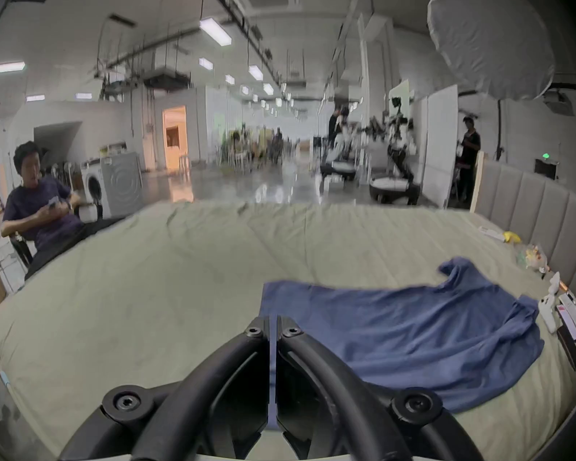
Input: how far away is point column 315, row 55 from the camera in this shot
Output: Roughly 5.65 m from the viewpoint.
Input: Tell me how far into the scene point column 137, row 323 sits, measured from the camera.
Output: Roughly 0.30 m.
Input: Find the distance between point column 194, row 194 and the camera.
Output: That's 3.43 m.
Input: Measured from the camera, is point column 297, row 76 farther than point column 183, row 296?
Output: yes
